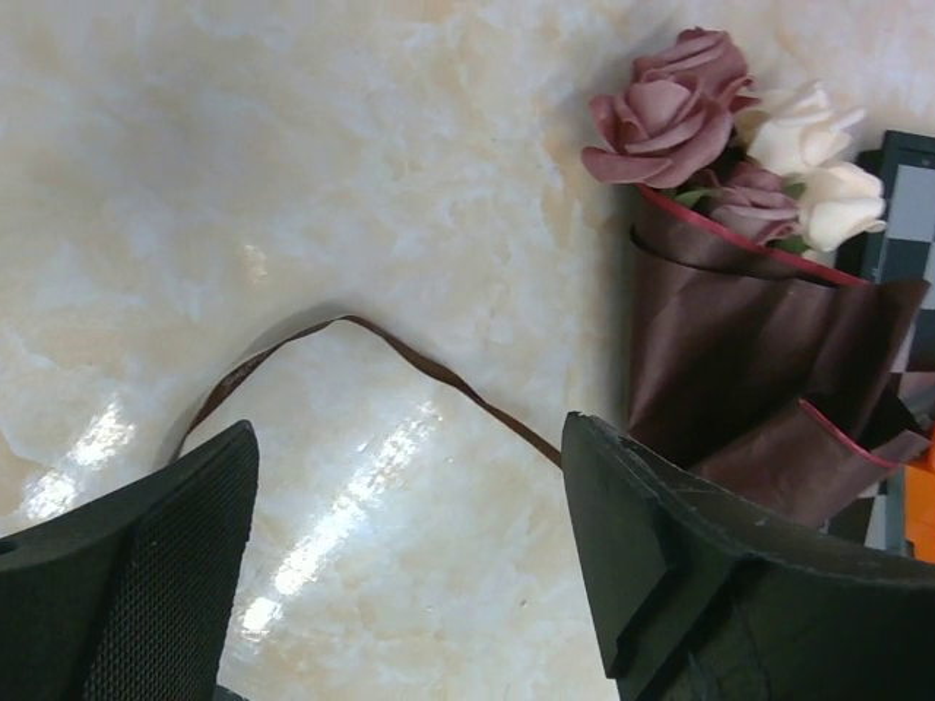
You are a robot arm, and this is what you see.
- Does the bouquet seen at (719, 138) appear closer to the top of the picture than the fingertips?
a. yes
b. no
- a. yes
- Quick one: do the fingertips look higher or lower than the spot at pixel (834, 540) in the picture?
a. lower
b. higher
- b. higher
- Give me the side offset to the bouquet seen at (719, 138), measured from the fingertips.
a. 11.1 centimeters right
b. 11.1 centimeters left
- a. 11.1 centimeters right
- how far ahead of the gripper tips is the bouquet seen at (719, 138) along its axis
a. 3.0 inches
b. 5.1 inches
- b. 5.1 inches
